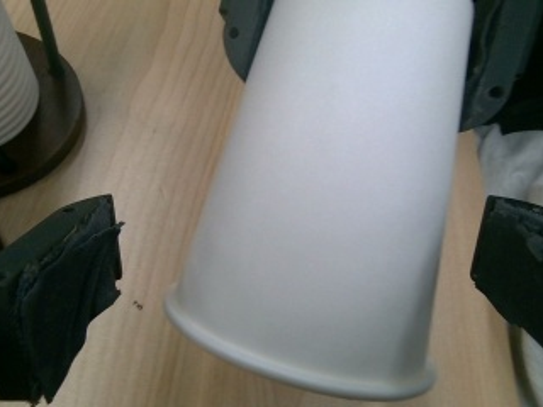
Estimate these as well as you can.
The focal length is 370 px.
How far is the spot at pixel 51,167 from where the picture was taken? In millimetres, please.
Answer:
The camera is 186 mm from the spot at pixel 51,167.
in the picture how much farther away the spot at pixel 481,182 is than the spot at pixel 397,280
In millimetres, please.
Answer:
Close to 178 mm.
Give the depth of the spot at pixel 89,343 relative to the camera. In millimetres, please.
Answer:
160 mm or so.
how far behind the spot at pixel 450,80, depth-wise, is the spot at pixel 55,90? In millimetres, please.
Answer:
Depth difference is 107 mm.
How far away from the viewer does the spot at pixel 375,124 sit? In millimetres, please.
Answer:
The camera is 84 mm from the spot at pixel 375,124.
How far is the spot at pixel 375,124 to the spot at pixel 51,167? In millimetres, please.
Answer:
I get 172 mm.
